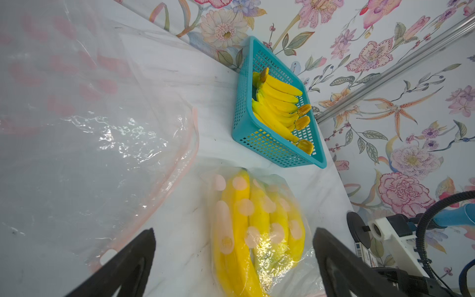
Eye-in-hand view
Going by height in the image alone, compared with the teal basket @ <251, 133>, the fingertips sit lower.
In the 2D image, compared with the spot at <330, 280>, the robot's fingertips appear higher.
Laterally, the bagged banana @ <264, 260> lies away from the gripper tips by 3.8 cm to the right.
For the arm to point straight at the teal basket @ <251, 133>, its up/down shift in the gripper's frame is 5.2 cm down.
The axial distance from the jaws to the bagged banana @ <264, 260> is 6.4 cm.
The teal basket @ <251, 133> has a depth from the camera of 35.2 cm.
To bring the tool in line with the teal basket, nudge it right.
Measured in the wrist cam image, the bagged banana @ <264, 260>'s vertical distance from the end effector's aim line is 13.0 cm down.
